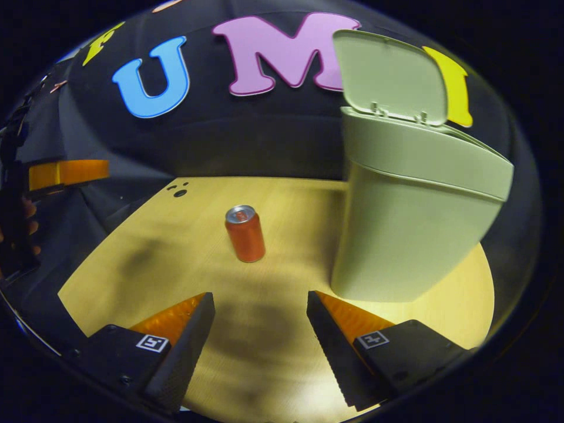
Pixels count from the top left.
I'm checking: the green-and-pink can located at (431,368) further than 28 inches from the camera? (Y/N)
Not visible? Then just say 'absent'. absent
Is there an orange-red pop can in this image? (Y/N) Y
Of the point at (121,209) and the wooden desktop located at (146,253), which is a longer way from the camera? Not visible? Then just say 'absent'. the point at (121,209)
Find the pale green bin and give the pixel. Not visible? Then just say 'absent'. (409,223)
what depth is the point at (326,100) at 14.2 inches
